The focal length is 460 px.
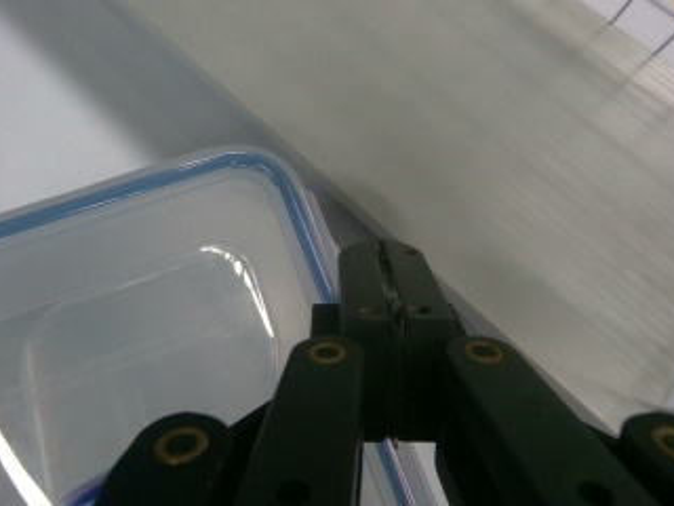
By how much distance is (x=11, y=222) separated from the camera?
182 mm

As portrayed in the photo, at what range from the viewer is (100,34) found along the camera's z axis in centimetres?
21.9

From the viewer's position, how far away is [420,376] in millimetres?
80

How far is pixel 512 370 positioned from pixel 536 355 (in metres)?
0.115

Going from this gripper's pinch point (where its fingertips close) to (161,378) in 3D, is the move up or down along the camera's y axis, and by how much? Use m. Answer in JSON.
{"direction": "down", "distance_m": 0.039}

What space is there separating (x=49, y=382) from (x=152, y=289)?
50mm

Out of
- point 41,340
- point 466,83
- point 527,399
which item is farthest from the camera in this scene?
point 466,83

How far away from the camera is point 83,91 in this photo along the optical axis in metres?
0.210

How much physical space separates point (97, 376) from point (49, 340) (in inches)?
0.93

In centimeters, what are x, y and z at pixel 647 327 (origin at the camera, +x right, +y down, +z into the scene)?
(12.1, 2.9, 17.7)

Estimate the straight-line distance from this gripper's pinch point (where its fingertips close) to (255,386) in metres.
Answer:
0.084

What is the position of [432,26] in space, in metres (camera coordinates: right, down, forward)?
(0.045, -0.105, 0.212)

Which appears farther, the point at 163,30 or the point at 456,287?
the point at 163,30

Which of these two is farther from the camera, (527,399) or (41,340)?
(41,340)

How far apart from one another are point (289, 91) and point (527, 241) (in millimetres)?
119

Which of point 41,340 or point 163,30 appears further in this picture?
point 163,30

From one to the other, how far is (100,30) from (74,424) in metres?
0.180

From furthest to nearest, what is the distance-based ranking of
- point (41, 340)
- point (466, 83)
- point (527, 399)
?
point (466, 83), point (41, 340), point (527, 399)

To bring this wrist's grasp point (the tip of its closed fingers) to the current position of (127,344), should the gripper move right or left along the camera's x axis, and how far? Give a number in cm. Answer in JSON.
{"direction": "left", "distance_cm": 8.9}

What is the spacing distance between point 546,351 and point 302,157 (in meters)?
0.124

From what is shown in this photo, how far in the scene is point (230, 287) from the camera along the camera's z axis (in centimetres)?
18.2

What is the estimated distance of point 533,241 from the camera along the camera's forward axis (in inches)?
7.27

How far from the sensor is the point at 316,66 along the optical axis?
0.203m

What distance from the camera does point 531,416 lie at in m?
0.059

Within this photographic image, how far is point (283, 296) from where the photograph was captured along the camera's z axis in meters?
0.182

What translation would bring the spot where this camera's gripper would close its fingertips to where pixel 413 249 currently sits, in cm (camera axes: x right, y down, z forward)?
(1.1, -0.9, 0.6)

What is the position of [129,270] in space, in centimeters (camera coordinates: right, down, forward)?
(-8.2, 0.7, 18.0)
